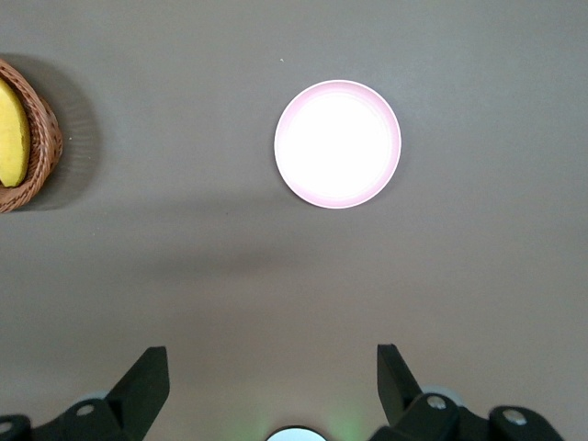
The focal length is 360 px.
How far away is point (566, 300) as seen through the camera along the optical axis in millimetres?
612

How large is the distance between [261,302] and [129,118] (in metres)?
0.384

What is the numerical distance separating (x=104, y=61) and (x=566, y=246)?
2.691 feet

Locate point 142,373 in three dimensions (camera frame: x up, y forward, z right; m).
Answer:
(-0.054, 0.126, -0.055)

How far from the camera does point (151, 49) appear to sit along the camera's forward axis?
1.831ft

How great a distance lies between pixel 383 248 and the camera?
0.607m

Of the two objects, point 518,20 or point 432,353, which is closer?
point 518,20

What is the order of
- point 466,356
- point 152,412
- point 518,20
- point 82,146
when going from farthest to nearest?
1. point 466,356
2. point 82,146
3. point 518,20
4. point 152,412

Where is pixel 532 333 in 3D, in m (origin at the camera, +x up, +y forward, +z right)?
(-0.198, 0.626, 0.420)

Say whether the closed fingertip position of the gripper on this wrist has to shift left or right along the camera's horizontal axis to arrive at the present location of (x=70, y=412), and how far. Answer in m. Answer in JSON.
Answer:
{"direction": "left", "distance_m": 0.055}

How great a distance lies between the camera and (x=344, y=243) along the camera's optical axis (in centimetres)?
60.8

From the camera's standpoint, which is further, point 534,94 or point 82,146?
point 82,146

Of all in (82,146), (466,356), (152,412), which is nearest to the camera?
(152,412)

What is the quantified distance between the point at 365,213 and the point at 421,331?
239 millimetres

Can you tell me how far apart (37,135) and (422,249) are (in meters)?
0.667

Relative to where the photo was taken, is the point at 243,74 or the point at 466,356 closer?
the point at 243,74

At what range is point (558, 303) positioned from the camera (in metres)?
0.613

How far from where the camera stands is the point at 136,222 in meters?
0.617

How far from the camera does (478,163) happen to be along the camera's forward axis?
0.572 m

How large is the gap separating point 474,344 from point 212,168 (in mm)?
557

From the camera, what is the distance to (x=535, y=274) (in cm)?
60.5

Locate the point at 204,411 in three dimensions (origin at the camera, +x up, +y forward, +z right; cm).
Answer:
(-36.7, 68.5, -17.8)

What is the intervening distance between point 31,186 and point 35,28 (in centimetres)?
25.0

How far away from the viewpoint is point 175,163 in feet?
1.949

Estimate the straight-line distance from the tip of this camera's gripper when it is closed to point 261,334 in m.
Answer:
0.508

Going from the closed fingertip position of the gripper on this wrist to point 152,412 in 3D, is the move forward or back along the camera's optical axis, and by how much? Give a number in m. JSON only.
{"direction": "back", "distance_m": 0.031}

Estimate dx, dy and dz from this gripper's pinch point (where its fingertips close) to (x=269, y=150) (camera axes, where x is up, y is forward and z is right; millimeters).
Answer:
(177, 418, -33)
